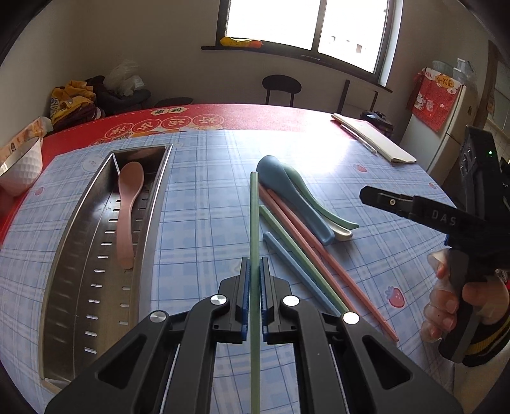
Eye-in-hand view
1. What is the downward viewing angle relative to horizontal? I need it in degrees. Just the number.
44
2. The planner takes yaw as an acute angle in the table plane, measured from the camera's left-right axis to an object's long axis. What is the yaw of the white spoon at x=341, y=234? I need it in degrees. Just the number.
70
